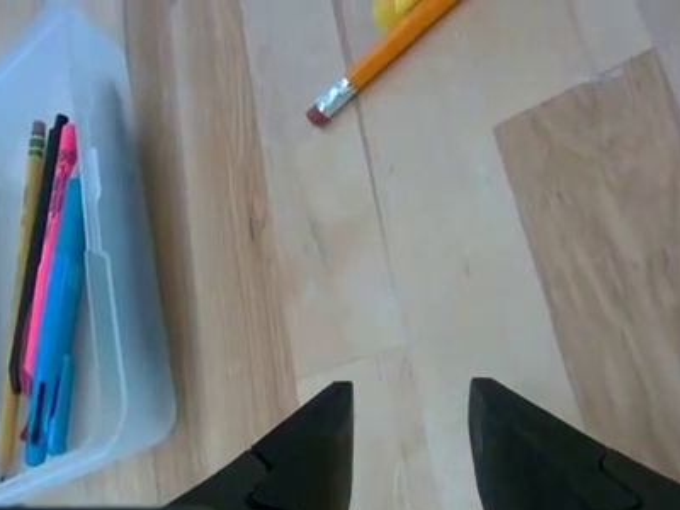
After mirroring the image horizontally, which of the two has the smaller x coordinate, the silver ferrule @ (339, 94) or the pink pen @ (33, 322)? -> The silver ferrule.
To start with the rightmost of the two items in the image, which should the arm pick up, the pink pen @ (33, 322) or the silver ferrule @ (339, 94)? -> The silver ferrule.
